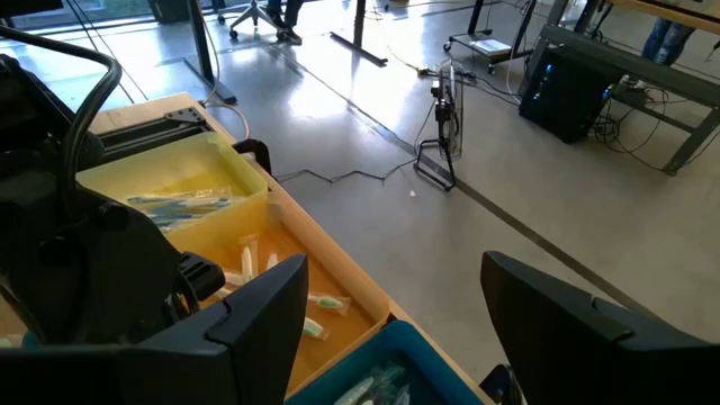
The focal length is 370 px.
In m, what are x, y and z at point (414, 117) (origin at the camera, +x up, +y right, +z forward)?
(0.589, 0.329, 2.533)

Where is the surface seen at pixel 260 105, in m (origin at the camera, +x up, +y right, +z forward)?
(0.658, -0.723, 2.459)

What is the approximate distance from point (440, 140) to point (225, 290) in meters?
1.548

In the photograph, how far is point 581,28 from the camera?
8.877 feet

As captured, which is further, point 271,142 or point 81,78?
point 81,78

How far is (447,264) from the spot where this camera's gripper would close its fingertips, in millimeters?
1585

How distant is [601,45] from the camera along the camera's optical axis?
2.416 m

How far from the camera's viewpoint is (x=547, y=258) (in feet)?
5.658

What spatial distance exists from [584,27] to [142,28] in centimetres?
360.2

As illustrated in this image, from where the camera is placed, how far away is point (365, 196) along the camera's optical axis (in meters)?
1.901

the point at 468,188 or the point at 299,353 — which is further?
the point at 468,188

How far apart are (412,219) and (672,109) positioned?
87.49 inches

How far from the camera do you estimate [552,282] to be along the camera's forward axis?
0.081 metres

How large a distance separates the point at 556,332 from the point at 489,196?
6.690ft

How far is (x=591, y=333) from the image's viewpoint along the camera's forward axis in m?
0.062

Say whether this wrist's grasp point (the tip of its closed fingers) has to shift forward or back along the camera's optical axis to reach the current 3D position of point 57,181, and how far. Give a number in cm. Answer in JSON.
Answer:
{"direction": "forward", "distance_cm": 4.5}

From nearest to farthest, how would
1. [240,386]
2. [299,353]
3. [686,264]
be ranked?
[240,386] < [299,353] < [686,264]

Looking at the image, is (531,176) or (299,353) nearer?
(299,353)

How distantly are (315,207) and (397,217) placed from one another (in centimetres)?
41.0

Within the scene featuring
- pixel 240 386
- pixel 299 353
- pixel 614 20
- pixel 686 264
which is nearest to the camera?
pixel 240 386

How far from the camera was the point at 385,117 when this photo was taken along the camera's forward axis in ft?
8.189

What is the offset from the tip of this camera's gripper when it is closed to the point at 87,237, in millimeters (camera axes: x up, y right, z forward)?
(3, -136, 52)

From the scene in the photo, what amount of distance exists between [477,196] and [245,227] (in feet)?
5.458

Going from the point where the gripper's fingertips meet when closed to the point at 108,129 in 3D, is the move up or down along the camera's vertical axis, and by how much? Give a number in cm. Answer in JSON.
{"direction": "up", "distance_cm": 15.7}

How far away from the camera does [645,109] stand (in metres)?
2.409

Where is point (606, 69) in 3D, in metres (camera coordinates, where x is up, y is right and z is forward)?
(0.844, 1.520, 2.285)

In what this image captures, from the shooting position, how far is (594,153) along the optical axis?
2.458 metres
